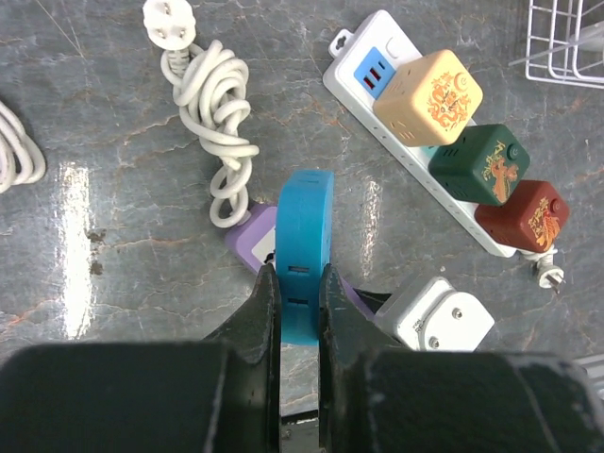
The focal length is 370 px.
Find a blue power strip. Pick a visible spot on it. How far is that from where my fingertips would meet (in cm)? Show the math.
Where the fingertips would meet: at (303, 274), depth ≈ 14.9 cm
Blue power strip: at (303, 226), depth ≈ 12.7 cm
Forward = object depth − fingertip depth = 12.7 − 14.9 = -2.2 cm
Right of the fingertips ≈ 0.0 cm
Down from the fingertips ≈ -1.9 cm
Distance = √(forward² + right² + down²) = √((-2.2)² + 0.0² + (-1.9)²) = 2.9 cm
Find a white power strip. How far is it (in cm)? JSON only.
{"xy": [378, 32], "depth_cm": 31.8}
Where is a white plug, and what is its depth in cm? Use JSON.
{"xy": [168, 38], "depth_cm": 24.3}
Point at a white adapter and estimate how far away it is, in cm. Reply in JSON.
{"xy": [430, 316], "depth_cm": 18.5}
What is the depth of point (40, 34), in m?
0.251
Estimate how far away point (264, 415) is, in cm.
6.9
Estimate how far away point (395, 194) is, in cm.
38.8
